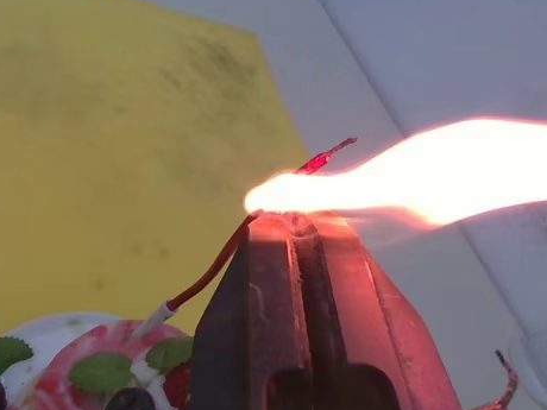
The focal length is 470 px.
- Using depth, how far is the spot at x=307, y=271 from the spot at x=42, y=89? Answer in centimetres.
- Roughly 27.1 centimetres in a straight line.
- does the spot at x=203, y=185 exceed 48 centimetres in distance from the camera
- No.
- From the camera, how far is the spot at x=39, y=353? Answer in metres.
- 0.188 metres.
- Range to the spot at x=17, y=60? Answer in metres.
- That's 0.284 metres.
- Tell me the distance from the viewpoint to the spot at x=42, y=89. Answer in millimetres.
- The spot at x=42, y=89 sits about 284 millimetres away.
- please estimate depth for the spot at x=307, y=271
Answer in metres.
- Depth: 0.078 metres.
